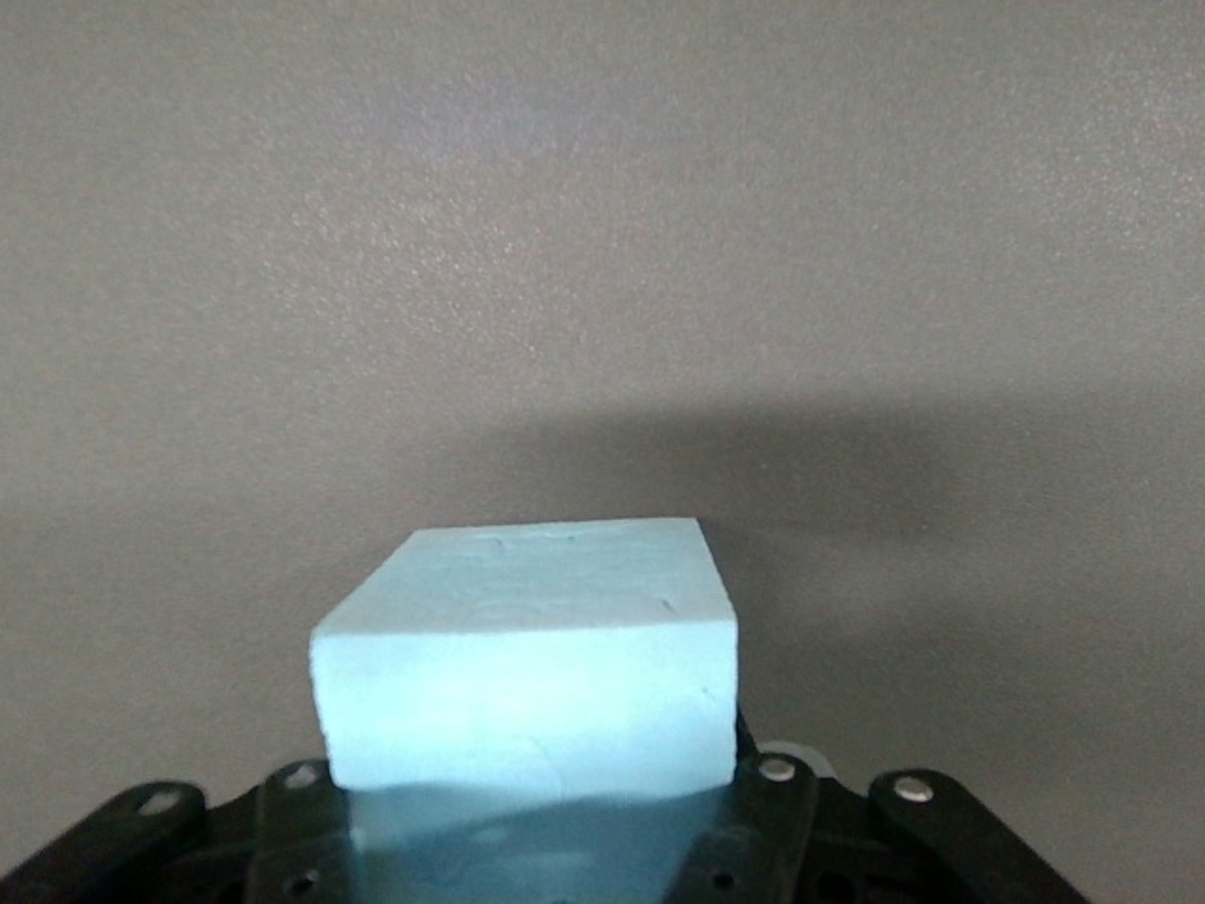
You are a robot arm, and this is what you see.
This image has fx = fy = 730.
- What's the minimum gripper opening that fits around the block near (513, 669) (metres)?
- 0.060 metres
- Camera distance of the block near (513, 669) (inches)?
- 4.1 inches
